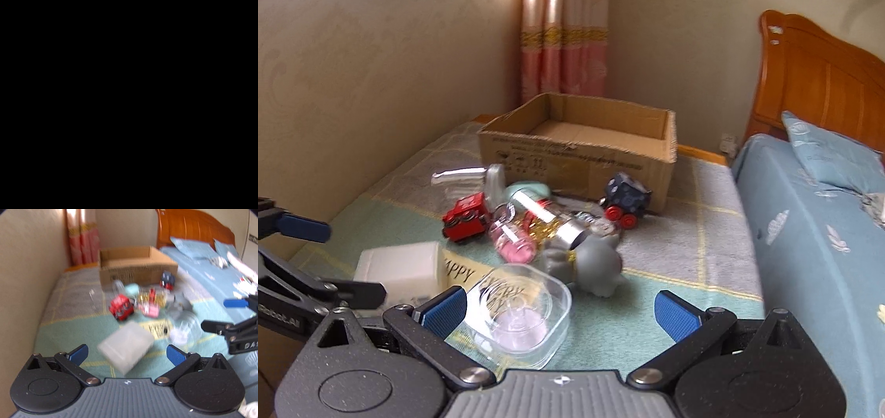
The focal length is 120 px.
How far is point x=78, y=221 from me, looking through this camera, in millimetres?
493 mm

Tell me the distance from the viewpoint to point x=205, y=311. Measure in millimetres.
301 mm

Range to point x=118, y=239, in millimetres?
1205 mm

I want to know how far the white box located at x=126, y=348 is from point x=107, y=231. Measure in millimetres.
1396 mm

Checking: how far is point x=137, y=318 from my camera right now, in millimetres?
283 mm

